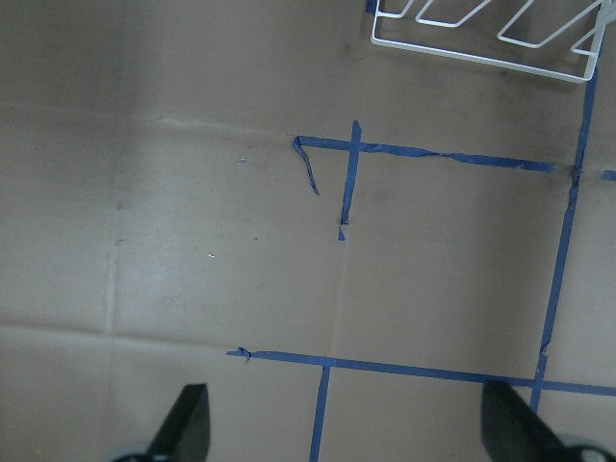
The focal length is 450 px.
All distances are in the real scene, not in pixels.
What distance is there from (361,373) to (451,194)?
8.77 inches

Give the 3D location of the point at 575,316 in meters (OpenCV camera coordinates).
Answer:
(0.294, 0.094, 0.495)

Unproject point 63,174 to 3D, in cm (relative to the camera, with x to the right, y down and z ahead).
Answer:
(-26.6, -6.1, 48.1)

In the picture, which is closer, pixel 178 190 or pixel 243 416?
pixel 178 190

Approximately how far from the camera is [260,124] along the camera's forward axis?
47.3 cm

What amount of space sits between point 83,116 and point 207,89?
0.135m

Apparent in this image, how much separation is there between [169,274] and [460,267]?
31.9cm

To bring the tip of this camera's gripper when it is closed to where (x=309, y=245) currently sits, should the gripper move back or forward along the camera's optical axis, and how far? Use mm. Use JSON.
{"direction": "forward", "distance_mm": 329}

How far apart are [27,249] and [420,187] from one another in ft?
1.426

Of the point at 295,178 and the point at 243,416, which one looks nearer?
the point at 295,178

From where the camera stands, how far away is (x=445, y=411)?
0.510 meters

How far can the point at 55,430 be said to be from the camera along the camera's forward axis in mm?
518

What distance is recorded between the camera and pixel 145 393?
511 mm

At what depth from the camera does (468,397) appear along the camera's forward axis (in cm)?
50.8

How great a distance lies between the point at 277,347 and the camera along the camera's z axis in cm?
50.3

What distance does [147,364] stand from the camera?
1.664 feet

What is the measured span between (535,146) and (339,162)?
0.208 m

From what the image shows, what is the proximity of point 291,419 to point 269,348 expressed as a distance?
0.286ft

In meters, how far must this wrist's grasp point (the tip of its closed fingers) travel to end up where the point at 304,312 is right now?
0.340

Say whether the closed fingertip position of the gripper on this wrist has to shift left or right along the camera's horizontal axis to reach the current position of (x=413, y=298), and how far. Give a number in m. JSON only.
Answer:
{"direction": "right", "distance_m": 0.102}

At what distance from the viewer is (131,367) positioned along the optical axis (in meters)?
0.508

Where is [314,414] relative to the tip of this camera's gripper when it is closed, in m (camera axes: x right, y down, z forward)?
(-0.007, 0.152, 0.352)

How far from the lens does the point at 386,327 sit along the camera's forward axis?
499mm

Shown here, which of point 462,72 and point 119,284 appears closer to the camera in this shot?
point 462,72

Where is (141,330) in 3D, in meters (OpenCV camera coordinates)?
(-0.188, 0.112, 0.502)
